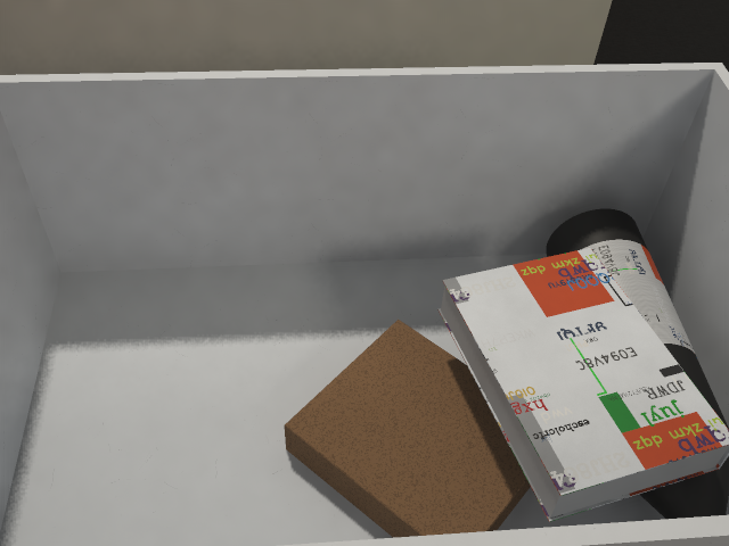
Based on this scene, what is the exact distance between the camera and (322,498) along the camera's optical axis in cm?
61.1

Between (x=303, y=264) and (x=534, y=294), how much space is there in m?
0.260

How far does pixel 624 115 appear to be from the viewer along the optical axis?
674 mm

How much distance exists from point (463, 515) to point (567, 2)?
716 mm

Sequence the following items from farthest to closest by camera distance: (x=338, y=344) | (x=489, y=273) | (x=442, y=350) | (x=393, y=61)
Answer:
1. (x=393, y=61)
2. (x=338, y=344)
3. (x=442, y=350)
4. (x=489, y=273)

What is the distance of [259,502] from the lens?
1.993 feet

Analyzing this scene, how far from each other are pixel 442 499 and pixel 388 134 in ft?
0.994

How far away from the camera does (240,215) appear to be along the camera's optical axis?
0.724 m

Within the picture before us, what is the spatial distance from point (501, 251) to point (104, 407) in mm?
406

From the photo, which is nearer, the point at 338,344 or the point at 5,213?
the point at 5,213

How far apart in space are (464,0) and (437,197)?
15.45 inches

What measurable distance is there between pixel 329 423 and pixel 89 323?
0.853 feet

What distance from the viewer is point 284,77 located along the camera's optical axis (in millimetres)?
617

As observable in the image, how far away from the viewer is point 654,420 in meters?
0.526

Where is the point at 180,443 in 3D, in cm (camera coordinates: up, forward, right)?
(-13.9, 63.9, -15.1)

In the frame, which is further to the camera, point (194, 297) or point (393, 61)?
point (393, 61)

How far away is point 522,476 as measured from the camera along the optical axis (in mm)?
587

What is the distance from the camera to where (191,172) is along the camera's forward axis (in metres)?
0.680

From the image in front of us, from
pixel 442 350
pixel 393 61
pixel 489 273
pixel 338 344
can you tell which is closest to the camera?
pixel 489 273

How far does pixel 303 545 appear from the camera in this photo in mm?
364

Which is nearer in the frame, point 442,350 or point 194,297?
point 442,350

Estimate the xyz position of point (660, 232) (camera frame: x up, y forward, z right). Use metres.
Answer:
(0.039, 0.756, 0.286)

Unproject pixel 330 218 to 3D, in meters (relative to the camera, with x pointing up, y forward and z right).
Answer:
(0.051, 0.737, -0.032)
